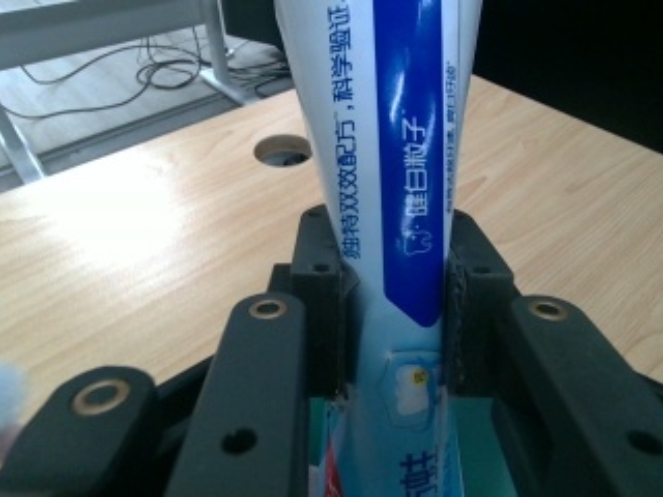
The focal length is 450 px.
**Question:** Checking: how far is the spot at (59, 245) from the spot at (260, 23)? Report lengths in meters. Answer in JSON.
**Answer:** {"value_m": 1.597}

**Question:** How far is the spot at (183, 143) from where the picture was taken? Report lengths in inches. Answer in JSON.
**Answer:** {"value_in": 14.9}

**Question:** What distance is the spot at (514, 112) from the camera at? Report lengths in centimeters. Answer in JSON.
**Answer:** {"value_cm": 42.3}

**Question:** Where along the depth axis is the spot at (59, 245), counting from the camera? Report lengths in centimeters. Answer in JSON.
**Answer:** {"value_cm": 29.4}

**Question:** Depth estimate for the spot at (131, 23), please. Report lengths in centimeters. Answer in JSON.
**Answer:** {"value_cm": 143.7}

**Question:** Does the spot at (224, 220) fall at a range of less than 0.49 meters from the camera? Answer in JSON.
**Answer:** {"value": true}

